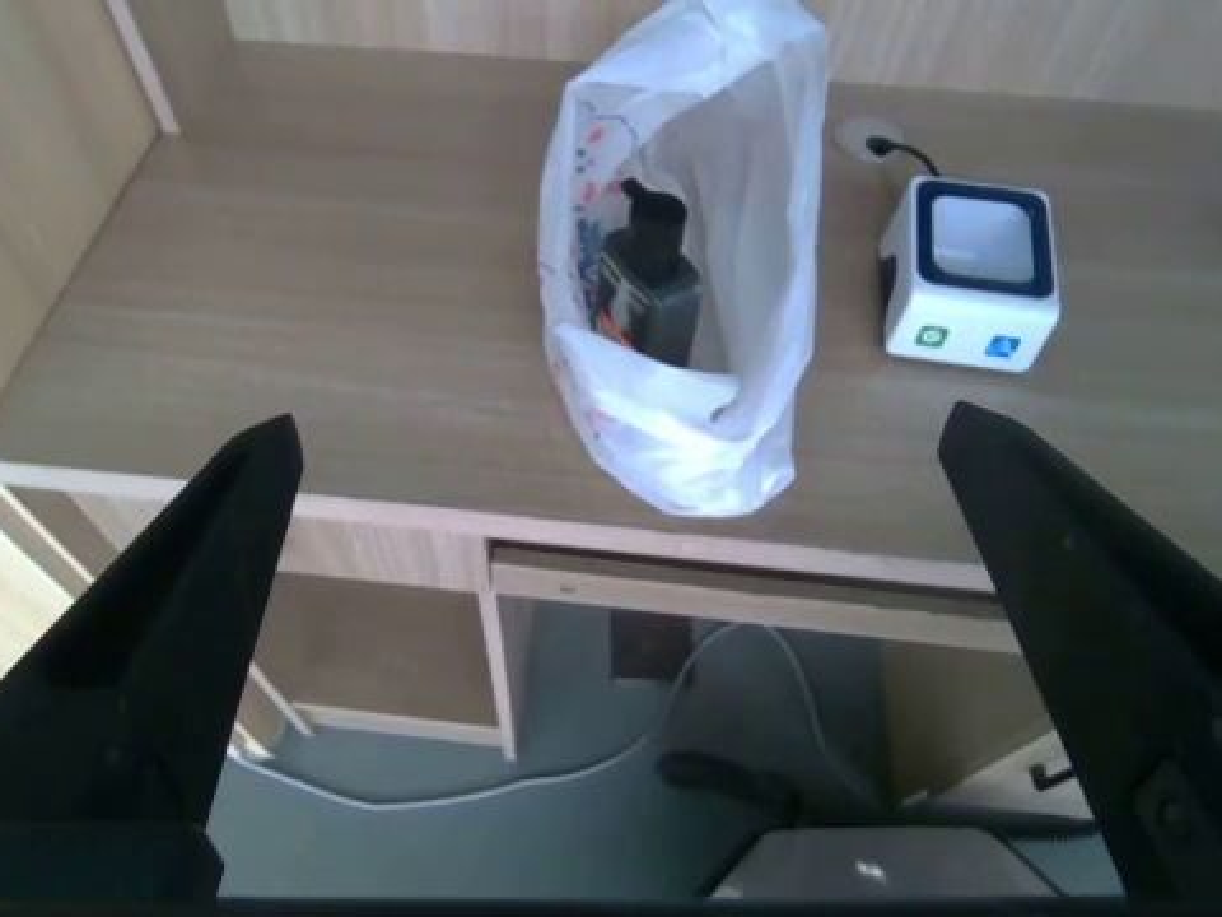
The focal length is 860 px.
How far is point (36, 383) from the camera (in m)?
0.56
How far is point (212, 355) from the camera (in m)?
0.57
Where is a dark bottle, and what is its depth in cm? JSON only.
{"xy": [645, 317], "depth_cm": 48.6}
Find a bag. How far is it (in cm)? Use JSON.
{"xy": [688, 115], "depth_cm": 62.9}
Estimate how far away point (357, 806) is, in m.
1.09
